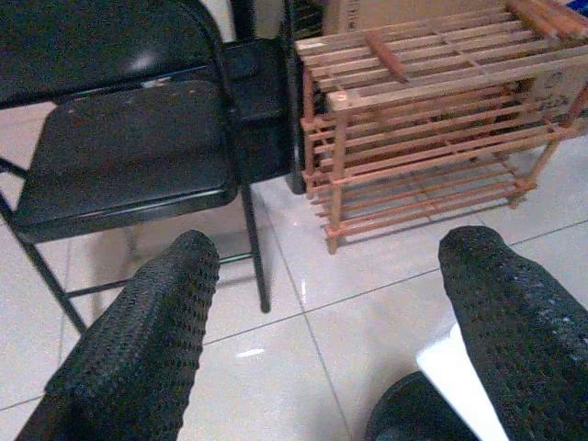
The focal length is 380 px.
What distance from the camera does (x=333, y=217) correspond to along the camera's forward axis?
32.82 inches

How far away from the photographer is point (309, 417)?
0.707 m

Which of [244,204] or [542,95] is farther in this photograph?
[542,95]

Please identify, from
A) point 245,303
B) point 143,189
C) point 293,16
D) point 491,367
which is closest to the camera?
point 491,367

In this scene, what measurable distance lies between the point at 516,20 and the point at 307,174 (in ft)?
1.845

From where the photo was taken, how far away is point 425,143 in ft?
2.637

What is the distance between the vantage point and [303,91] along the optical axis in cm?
83.3

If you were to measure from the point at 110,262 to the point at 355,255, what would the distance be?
610 millimetres

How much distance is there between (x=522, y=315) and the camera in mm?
65

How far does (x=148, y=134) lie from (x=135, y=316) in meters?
0.686

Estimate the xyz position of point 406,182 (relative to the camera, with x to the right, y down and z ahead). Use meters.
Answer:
(0.301, -0.102, 1.017)

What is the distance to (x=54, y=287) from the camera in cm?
67.6

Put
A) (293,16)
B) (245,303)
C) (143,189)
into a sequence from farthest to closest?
(245,303), (293,16), (143,189)

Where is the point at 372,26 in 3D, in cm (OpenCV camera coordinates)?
(16.2, -41.4, 79.1)

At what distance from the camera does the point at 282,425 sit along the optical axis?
699mm

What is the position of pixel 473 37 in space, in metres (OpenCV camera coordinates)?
(0.354, -0.365, 0.738)

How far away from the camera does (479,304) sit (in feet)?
0.263

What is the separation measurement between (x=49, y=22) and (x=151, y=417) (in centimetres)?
46.0

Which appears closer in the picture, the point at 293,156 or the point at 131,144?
the point at 131,144

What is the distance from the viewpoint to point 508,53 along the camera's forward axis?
677 mm

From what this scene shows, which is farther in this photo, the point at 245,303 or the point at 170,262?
the point at 245,303

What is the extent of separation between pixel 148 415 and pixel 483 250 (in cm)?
7.4

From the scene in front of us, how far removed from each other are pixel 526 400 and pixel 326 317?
794 mm
